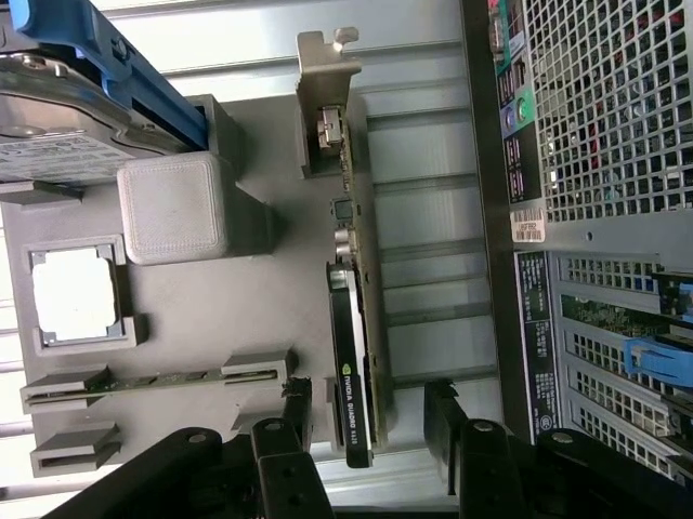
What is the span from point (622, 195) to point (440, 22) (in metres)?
0.16

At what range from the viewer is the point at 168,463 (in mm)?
88

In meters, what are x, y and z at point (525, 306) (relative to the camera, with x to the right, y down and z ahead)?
(0.104, 0.024, 0.245)

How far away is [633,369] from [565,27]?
136 mm

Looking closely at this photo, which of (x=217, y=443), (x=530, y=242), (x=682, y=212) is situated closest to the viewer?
(x=217, y=443)

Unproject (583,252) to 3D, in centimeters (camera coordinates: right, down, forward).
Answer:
(9.9, -0.5, 17.6)

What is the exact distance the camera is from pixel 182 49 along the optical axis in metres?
0.25

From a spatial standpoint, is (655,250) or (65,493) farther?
(65,493)

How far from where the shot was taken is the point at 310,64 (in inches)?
5.14

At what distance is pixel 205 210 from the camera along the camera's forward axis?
0.11 m

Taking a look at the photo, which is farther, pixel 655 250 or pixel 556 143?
pixel 556 143

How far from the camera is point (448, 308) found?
26.1 cm

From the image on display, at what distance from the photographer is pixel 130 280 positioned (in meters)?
0.25

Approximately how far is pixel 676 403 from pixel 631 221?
2.37 inches

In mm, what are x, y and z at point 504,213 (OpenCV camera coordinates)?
(90, -29, 241)

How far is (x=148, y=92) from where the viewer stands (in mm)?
148

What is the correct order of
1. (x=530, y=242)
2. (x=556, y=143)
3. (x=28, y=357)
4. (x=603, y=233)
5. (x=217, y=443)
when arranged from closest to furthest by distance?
1. (x=217, y=443)
2. (x=603, y=233)
3. (x=556, y=143)
4. (x=530, y=242)
5. (x=28, y=357)

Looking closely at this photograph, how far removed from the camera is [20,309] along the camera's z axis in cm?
25.0

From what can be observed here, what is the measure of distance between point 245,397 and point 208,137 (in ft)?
0.49

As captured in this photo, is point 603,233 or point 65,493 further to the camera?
point 65,493

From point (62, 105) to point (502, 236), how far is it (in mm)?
212

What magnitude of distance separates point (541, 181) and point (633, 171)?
0.06 meters

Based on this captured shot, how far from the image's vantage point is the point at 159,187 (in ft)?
0.36
